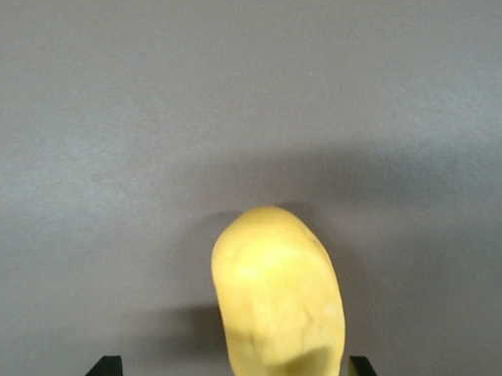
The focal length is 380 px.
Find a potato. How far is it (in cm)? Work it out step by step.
Position in the image: (275, 282)
Edges: (223, 322), (340, 299)
Span in the image = sqrt((340 - 223)^2 + (322 - 299)^2) = 119 px
True span: about 4.9 cm
Depth = focal length * true span / span in the image = 380 * 4.9 / 119 = 15.6 cm
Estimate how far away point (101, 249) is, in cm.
19.1
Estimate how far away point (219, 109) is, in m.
0.18
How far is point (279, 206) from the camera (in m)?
0.19
